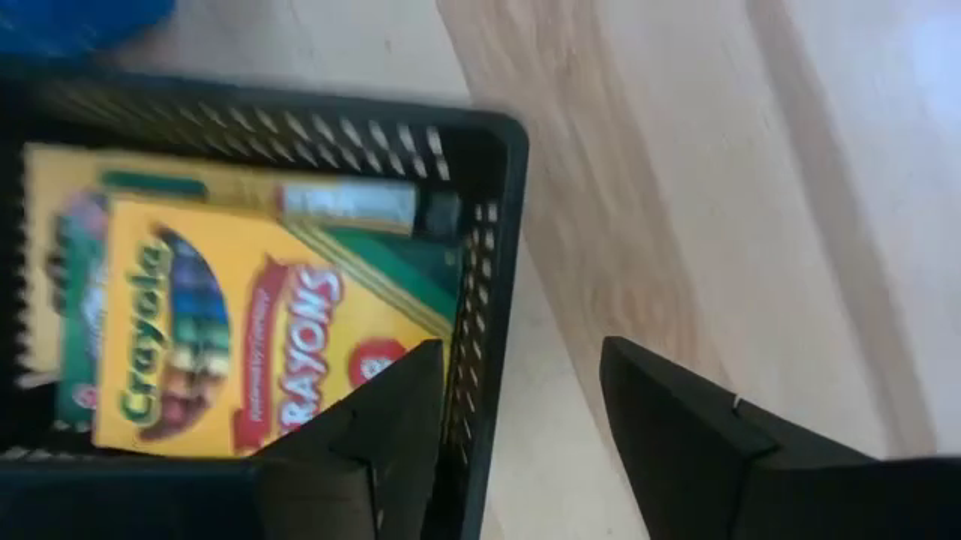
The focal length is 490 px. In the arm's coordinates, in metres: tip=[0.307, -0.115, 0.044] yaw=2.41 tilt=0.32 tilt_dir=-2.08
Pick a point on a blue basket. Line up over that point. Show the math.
Blue basket: at (54, 29)
Spot straight below the gripper: (526, 324)
Gap right in the picture: about -0.147 m
Gap up in the picture: about 0.096 m
Picture right, in the arm's axes = (cos(yaw), sin(yaw)) = (cos(2.41), sin(2.41)) = (-0.744, 0.668)
Picture up, in the arm's axes = (-sin(yaw), cos(yaw)) = (-0.668, -0.744)
Move = gap right * picture right + gap up * picture up = -0.147 * (-0.744, 0.668) + 0.096 * (-0.668, -0.744) = (0.045, -0.170) m
Goal = tip + move = (0.307, -0.115) + (0.045, -0.170) = (0.352, -0.285) m
Distance to move = sqrt(0.045^2 + (-0.170)^2) = 0.176 m
Lined up before moving (within 0.02 m)? 0.176 >= 0.02, so no
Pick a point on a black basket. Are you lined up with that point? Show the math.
Black basket: at (452, 150)
Spot straight below the gripper: (526, 324)
Gap right in the picture: about -0.018 m
Gap up in the picture: about 0.048 m
Picture right, in the arm's axes = (cos(yaw), sin(yaw)) = (cos(2.41), sin(2.41)) = (-0.744, 0.668)
Picture up, in the arm's axes = (-sin(yaw), cos(yaw)) = (-0.668, -0.744)
Move = gap right * picture right + gap up * picture up = -0.018 * (-0.744, 0.668) + 0.048 * (-0.668, -0.744) = (-0.019, -0.048) m
Goal = tip + move = (0.307, -0.115) + (-0.019, -0.048) = (0.288, -0.163) m
Distance to move = sqrt((-0.019)^2 + (-0.048)^2) = 0.052 m
Lined up (within 0.02 m)? 0.052 >= 0.02, so no
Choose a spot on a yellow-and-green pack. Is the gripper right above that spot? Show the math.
Yellow-and-green pack: at (268, 309)
Spot straight below the gripper: (526, 324)
Gap right in the picture: about -0.070 m
Gap up in the picture: about 0.009 m
Picture right, in the arm's axes = (cos(yaw), sin(yaw)) = (cos(2.41), sin(2.41)) = (-0.744, 0.668)
Picture up, in the arm's axes = (-sin(yaw), cos(yaw)) = (-0.668, -0.744)
Move = gap right * picture right + gap up * picture up = -0.070 * (-0.744, 0.668) + 0.009 * (-0.668, -0.744) = (0.046, -0.053) m
Goal = tip + move = (0.307, -0.115) + (0.046, -0.053) = (0.353, -0.168) m
Distance to move = sqrt(0.046^2 + (-0.053)^2) = 0.070 m
Lined up (within 0.02 m)? 0.070 >= 0.02, so no
